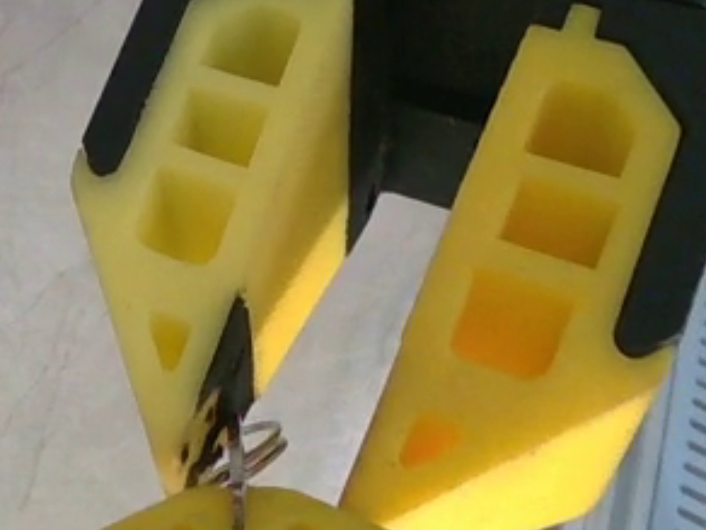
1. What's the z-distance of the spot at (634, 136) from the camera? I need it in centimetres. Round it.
11 cm
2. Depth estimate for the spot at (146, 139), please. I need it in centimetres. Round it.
11 cm
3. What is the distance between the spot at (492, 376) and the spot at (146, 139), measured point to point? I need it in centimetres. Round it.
5 cm
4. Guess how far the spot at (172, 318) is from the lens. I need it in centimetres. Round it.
11 cm
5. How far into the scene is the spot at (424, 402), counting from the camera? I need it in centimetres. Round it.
10 cm
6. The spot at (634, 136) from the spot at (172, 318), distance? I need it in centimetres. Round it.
5 cm
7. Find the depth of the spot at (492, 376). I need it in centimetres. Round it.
10 cm
